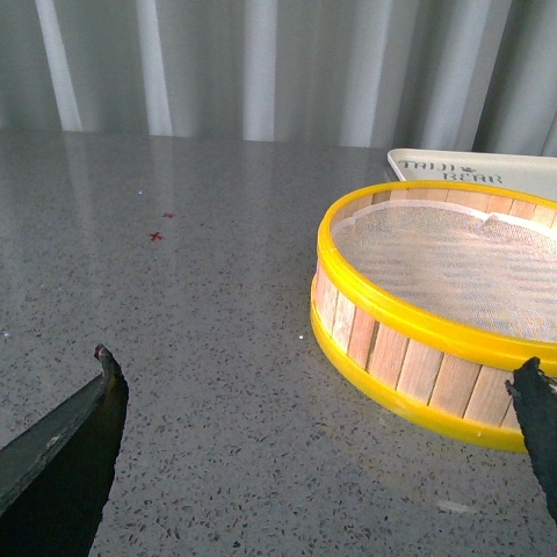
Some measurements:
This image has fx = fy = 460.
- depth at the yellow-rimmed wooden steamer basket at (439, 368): 23.0 cm
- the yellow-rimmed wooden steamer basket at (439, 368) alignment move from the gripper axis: 7.3 cm right, 8.1 cm down
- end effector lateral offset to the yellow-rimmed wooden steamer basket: 7.3 cm right
